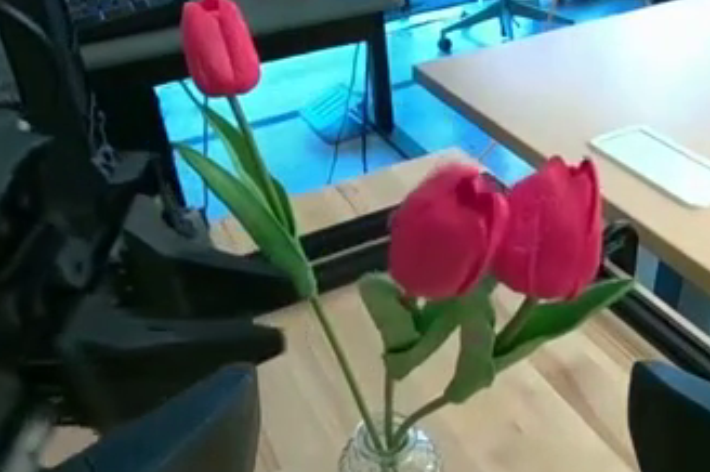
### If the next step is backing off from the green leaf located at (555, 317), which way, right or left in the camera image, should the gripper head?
Left.

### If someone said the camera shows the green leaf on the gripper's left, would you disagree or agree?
Disagree.

